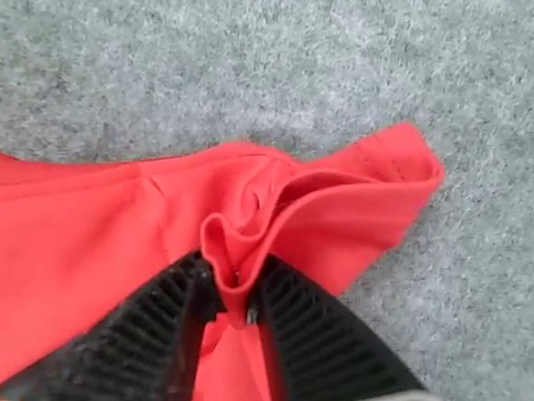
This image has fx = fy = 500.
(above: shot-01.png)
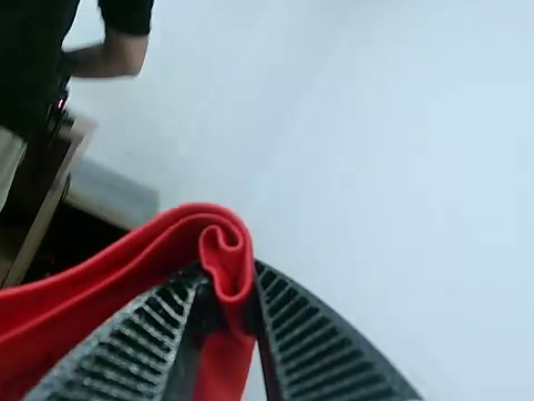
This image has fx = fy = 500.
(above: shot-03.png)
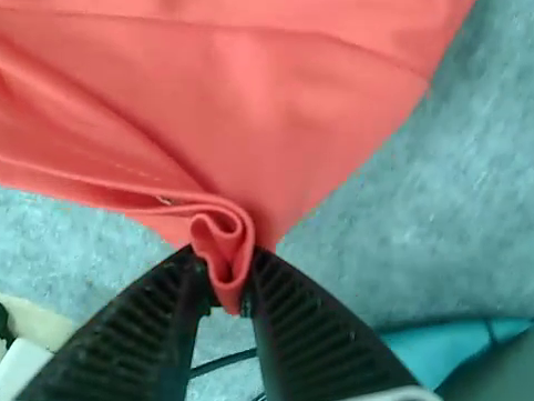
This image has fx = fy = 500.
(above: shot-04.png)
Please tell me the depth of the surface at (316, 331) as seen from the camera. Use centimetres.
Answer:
10.0 cm
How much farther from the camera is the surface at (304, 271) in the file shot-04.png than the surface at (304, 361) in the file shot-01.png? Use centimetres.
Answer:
13.5 cm
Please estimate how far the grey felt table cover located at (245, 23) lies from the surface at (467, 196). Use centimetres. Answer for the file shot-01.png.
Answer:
10.3 cm
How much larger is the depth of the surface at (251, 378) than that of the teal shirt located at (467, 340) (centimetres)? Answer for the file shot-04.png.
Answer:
4.3 cm
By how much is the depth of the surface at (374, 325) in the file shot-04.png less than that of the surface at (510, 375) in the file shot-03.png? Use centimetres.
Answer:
30.9 cm
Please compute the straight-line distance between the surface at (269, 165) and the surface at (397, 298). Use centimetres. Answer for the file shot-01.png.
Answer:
7.9 cm
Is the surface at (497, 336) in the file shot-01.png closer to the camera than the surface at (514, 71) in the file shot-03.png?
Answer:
Yes
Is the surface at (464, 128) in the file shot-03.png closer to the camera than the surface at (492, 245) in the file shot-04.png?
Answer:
No
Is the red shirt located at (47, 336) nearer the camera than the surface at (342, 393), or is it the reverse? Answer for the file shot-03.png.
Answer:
The surface at (342, 393)
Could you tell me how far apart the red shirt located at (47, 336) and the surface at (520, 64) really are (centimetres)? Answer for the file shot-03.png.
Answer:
79.1 cm
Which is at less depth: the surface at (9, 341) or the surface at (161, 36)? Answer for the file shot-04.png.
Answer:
The surface at (161, 36)
